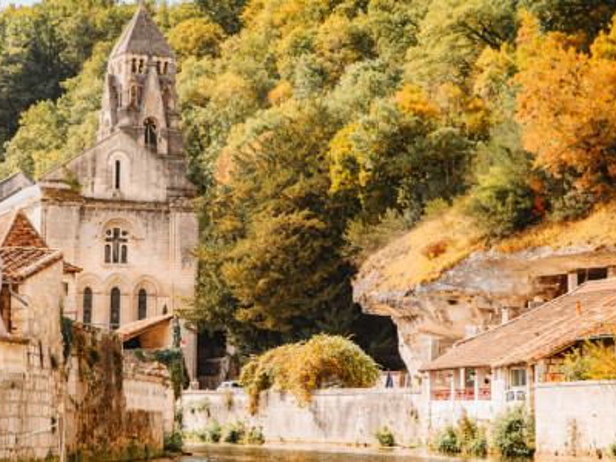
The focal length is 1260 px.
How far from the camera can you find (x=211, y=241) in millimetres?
70081

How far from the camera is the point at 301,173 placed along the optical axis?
6151 cm

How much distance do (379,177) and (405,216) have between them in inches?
123

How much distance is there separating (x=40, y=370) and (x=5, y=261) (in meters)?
2.64

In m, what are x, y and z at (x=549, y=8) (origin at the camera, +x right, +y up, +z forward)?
(8.73, 8.07, 46.09)

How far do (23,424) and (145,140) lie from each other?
56329mm

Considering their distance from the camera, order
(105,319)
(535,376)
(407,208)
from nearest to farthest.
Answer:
1. (535,376)
2. (407,208)
3. (105,319)

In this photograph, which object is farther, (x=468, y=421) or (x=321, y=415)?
(x=321, y=415)

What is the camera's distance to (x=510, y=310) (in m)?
46.6

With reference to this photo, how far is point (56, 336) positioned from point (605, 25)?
26.9 meters

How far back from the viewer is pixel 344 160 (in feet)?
191

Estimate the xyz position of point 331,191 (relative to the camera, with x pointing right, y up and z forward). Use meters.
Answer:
(1.10, 1.82, 58.54)

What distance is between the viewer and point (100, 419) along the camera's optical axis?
29.8 metres

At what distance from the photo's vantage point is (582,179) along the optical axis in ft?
137

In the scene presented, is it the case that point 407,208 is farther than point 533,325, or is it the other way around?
point 407,208

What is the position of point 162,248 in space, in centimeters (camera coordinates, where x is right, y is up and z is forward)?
(-827, -101, 7127)

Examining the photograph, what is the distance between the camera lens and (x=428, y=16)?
211ft

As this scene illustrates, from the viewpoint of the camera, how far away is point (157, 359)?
39.2 m

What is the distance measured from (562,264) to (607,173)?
3404 mm

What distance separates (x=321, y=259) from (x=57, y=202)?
17.1 m

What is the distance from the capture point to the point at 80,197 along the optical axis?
2744 inches

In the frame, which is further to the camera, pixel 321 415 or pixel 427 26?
pixel 427 26

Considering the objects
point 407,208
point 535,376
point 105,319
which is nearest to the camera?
point 535,376
